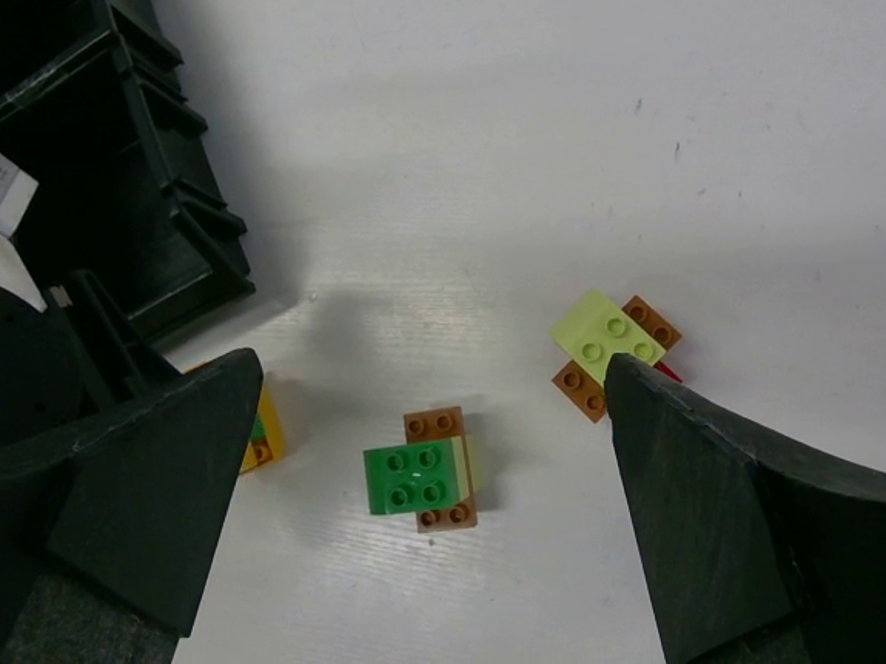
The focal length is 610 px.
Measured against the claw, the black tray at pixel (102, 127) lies left.
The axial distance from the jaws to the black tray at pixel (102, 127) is 28.5 cm.
